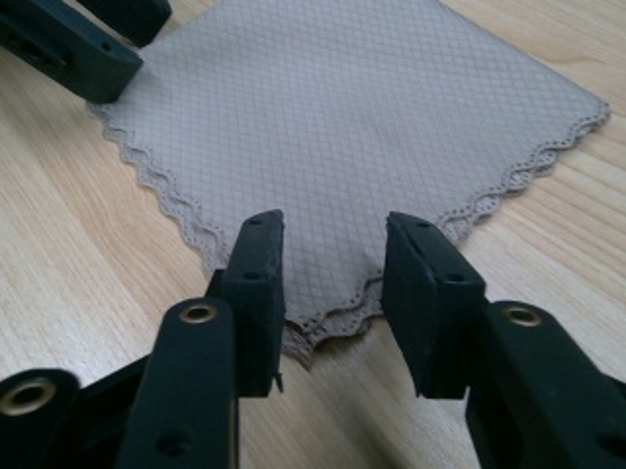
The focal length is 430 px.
Query: depth of the cloth at column 347, row 126
Use a full sentence.
Result: From the look of it, the cloth at column 347, row 126 is 14.1 centimetres from the camera.
Query: Measure the cloth at column 347, row 126 to point column 360, row 440, straight line. Use a full sentence.
Result: The direct distance between the cloth at column 347, row 126 and point column 360, row 440 works out to 9.4 centimetres.
Query: Work out which of point column 251, row 34 and point column 323, row 309 is closer to the camera. Use a full sentence.
Result: In the depth comparison of point column 251, row 34 and point column 323, row 309, the closer one is point column 323, row 309.
Query: Compare the depth of point column 360, row 440 and point column 96, row 225. Which is farther? Use a full sentence.
Result: Seen from the camera, of point column 360, row 440 and point column 96, row 225 the further one is point column 96, row 225.
